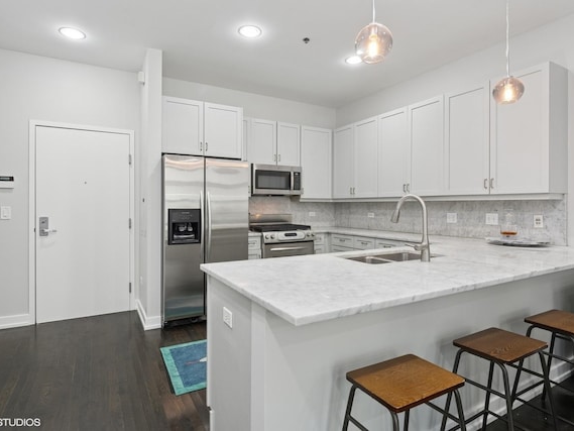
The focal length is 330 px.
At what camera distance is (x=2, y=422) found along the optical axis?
1.83 m

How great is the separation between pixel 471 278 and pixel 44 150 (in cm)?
401

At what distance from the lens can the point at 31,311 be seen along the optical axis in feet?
11.1

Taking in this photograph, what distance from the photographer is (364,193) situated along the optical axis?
14.7ft

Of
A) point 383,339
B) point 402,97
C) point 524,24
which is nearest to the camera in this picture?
point 383,339

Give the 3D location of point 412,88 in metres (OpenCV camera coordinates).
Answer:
(1.55, -1.58, 4.11)

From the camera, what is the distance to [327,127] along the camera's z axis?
17.6 ft

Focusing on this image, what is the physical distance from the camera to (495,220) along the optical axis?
333 centimetres

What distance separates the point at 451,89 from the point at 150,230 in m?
3.57

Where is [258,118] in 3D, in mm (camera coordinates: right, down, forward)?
(-401, -1367, 4633)

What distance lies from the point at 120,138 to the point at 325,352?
3.51 meters

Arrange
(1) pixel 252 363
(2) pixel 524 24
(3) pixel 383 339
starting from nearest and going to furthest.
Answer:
(1) pixel 252 363 → (3) pixel 383 339 → (2) pixel 524 24

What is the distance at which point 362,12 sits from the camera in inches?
105

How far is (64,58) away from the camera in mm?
3439

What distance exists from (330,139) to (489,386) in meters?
3.90

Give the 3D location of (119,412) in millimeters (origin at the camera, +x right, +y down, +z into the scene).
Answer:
(-997, 1170, 1937)

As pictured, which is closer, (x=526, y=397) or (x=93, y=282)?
(x=526, y=397)

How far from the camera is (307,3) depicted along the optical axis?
255 cm

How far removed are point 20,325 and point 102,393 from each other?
1.93m

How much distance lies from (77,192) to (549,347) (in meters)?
4.48

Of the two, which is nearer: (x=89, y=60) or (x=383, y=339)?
(x=383, y=339)

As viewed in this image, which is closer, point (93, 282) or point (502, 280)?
point (502, 280)

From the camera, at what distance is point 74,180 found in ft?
11.7
